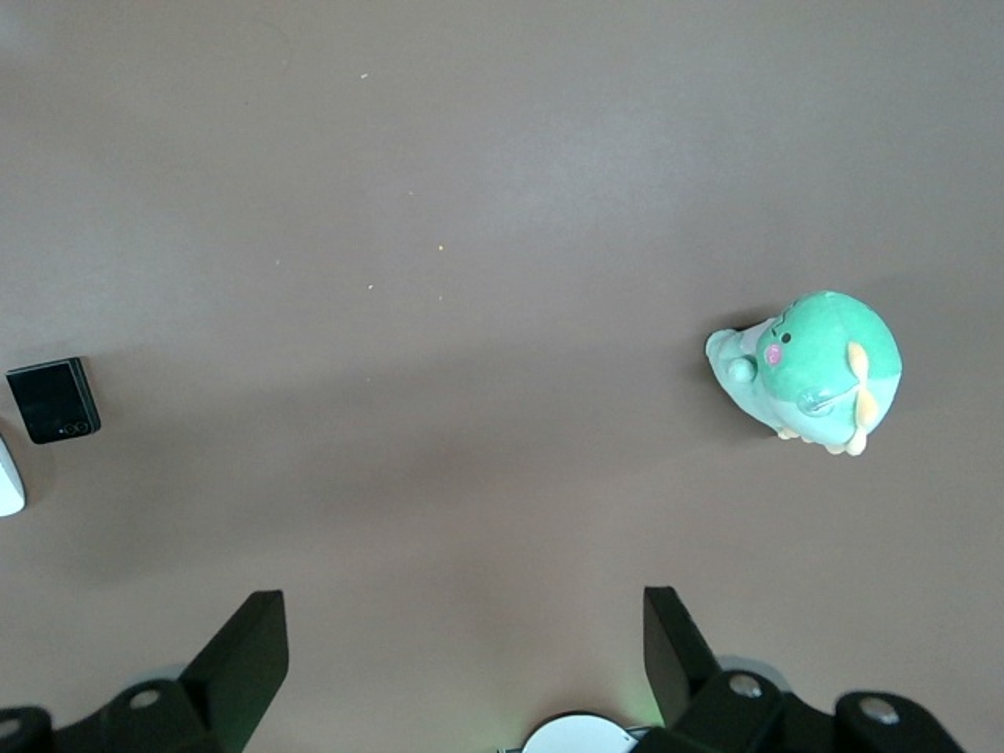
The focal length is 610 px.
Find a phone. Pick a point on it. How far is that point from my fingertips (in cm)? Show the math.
Where the fingertips would meet: at (465, 600), depth ≈ 16.4 cm
Phone: at (55, 400), depth ≈ 63.9 cm
Ahead = object depth - fingertip depth = 63.9 - 16.4 = 47.5 cm
Right of the fingertips ≈ -46.8 cm
Down from the fingertips ≈ -3.7 cm
Total distance = sqrt(ahead^2 + right^2 + down^2) = sqrt(47.5^2 + (-46.8)^2 + (-3.7)^2) = 66.8 cm
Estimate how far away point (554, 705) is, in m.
0.719
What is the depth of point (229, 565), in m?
0.690
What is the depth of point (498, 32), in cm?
57.3
